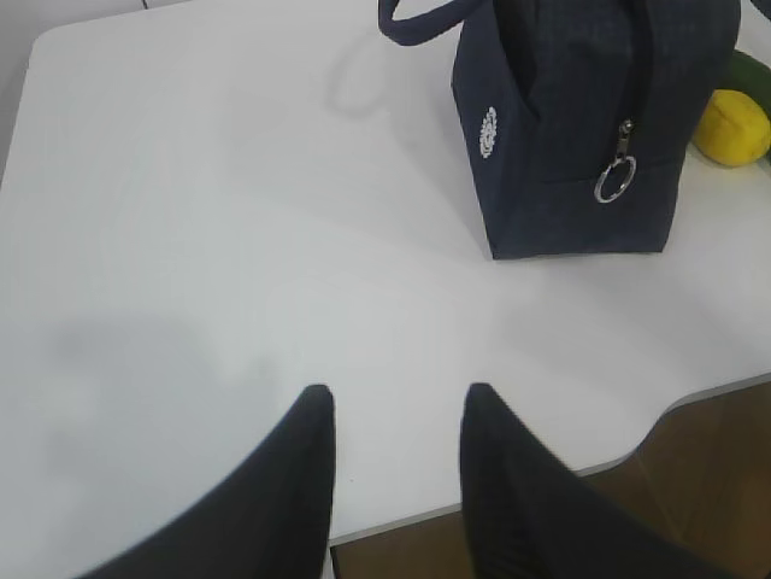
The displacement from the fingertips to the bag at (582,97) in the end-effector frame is 98 millimeters to the right, 49 millimeters up and 221 millimeters forward.
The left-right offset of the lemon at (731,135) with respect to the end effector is 252 millimeters to the right.
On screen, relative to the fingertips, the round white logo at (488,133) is higher.
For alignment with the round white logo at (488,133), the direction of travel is right.
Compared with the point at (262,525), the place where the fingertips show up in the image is higher.
